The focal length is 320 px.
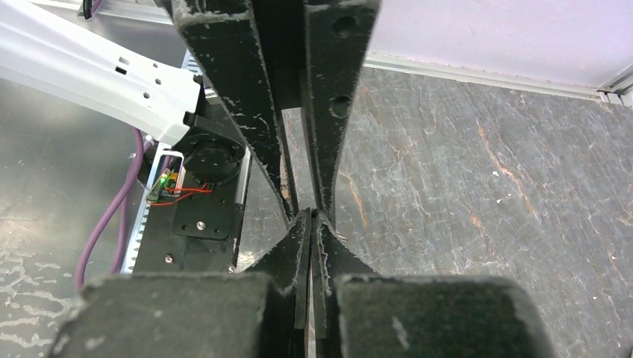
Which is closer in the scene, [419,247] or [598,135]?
[419,247]

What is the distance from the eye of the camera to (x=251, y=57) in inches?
3.75

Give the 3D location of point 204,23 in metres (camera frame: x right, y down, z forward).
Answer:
(-0.029, -0.041, 0.084)

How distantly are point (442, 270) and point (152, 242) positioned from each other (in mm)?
373

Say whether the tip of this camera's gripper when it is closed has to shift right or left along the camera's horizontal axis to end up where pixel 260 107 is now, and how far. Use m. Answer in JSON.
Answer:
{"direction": "left", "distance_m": 0.018}

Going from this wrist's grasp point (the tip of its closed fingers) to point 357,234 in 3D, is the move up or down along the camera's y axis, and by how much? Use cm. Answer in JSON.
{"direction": "down", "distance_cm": 5.7}

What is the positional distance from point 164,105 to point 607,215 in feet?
2.130

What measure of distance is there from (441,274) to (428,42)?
0.424 metres

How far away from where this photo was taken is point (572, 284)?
451 mm

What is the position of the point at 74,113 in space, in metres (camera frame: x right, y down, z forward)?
(-0.336, -0.093, 0.446)

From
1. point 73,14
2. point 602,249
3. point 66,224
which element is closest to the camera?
point 66,224

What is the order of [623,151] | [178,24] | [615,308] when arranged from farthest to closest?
[623,151] → [615,308] → [178,24]

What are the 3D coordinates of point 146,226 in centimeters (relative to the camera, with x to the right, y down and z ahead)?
(-20.7, 5.7, 39.6)

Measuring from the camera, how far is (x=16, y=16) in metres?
0.230

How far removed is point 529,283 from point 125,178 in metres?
0.562

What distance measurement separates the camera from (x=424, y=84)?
56.3cm

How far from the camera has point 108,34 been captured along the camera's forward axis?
1.677ft

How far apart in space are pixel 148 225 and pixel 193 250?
0.064 m

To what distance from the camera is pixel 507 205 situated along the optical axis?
48.8 cm

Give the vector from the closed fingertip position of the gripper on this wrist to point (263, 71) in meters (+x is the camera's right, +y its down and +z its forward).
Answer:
(-0.015, -0.051, -0.048)

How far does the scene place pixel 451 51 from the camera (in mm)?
623

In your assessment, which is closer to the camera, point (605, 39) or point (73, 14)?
point (73, 14)

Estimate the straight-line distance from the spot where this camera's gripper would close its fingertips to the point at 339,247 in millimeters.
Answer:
53

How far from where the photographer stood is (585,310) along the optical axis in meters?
0.438

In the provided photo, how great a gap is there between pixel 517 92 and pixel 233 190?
0.537 metres

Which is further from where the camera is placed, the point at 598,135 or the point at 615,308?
the point at 598,135

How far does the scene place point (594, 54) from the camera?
60.9 centimetres
